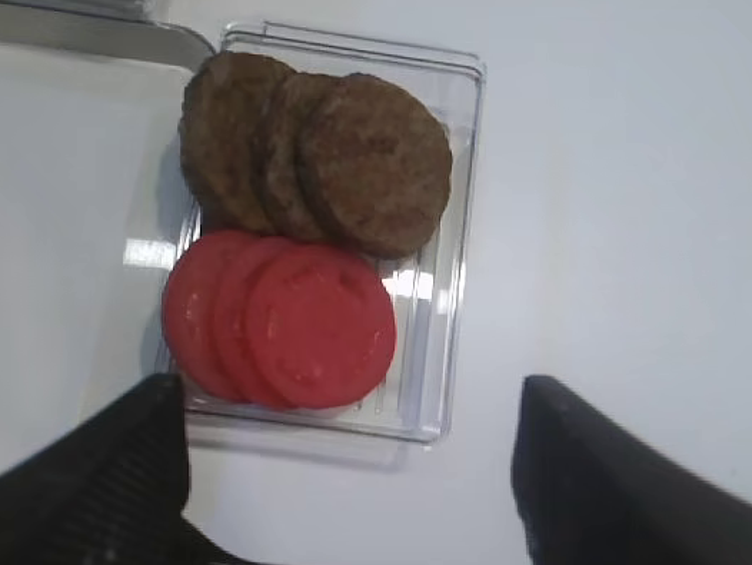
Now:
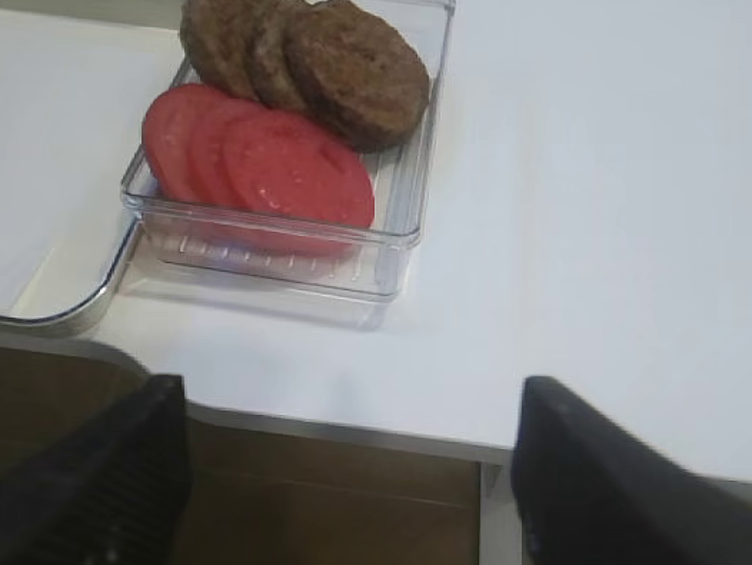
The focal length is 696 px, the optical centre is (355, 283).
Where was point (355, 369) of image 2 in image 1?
[380, 516]
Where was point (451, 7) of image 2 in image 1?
[480, 80]
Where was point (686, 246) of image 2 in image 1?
[695, 350]
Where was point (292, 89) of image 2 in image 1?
[308, 220]
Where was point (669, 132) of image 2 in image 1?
[699, 194]
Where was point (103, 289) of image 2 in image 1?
hidden
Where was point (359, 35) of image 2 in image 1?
[377, 121]
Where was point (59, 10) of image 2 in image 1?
[14, 35]
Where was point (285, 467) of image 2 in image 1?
hidden
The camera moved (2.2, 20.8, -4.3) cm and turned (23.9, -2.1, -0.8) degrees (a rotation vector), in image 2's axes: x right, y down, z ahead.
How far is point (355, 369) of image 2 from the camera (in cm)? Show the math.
Same point in image 1: (380, 516)
Lens distortion: small
Corrected for the turn = (380, 516) rotated by (-23.9, 2.1, 0.8) degrees = (410, 921)
Shift in y = 921 - 369 = 552 px
Pixels from centre = 921 - 283 = 638 px
Depth = (focal length · move down - pixels from centre · move ahead) / shift = (696 · 20.8 - 638 · (-4.3)) / 552 = (14476.8 - (-2743.4)) / 552 = 17220.2 / 552 = 31.2 cm
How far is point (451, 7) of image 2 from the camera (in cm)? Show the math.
Same point in image 1: (480, 80)
Lens distortion: small
Corrected for the turn = (480, 80) rotated by (-23.9, 2.1, 0.8) degrees = (503, 378)
Shift in y = 378 - 7 = 371 px
Pixels from centre = 378 - 283 = 95 px
Depth = (focal length · move down - pixels from centre · move ahead) / shift = (696 · 20.8 - 95 · (-4.3)) / 371 = (14476.8 - (-408.5)) / 371 = 14885.3 / 371 = 40.1 cm
